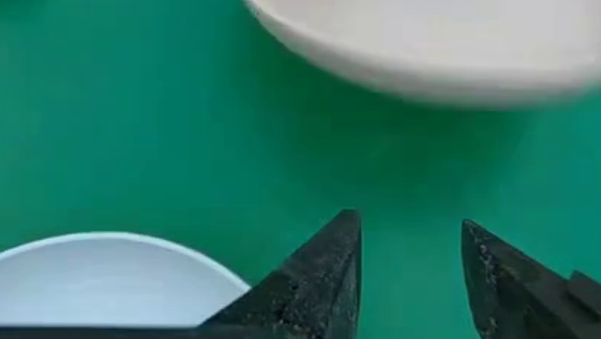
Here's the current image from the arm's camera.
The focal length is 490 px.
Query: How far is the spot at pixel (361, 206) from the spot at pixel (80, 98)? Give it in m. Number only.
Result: 0.170
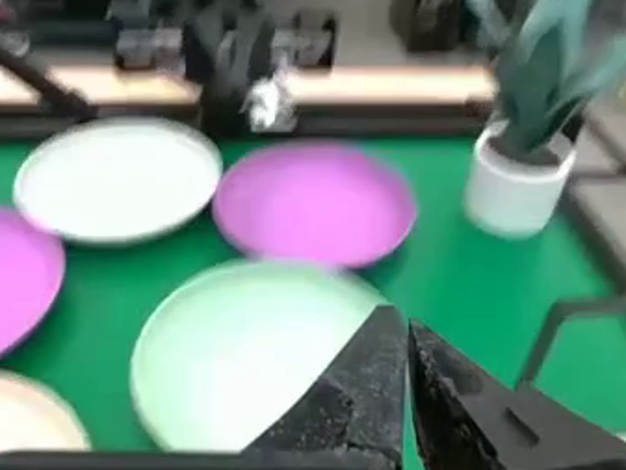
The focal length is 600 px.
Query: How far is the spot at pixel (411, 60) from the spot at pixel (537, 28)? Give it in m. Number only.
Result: 2.339
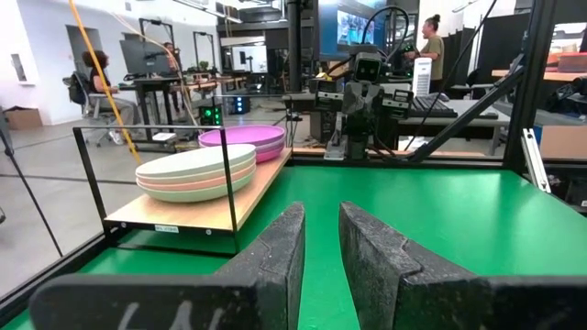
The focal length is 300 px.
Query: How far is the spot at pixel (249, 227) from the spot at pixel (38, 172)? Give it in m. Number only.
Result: 3.733
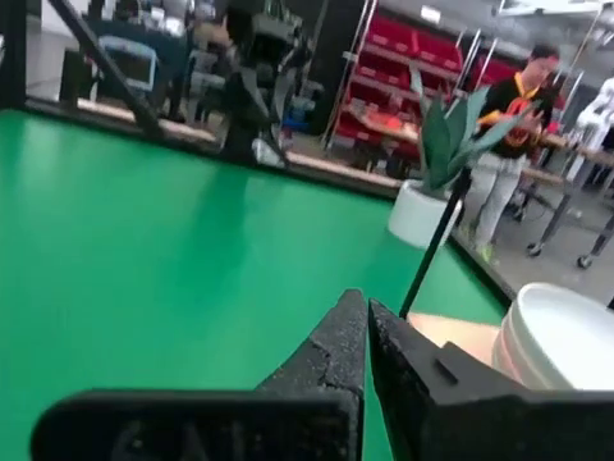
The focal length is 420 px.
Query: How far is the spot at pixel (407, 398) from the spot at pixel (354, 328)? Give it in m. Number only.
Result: 0.017
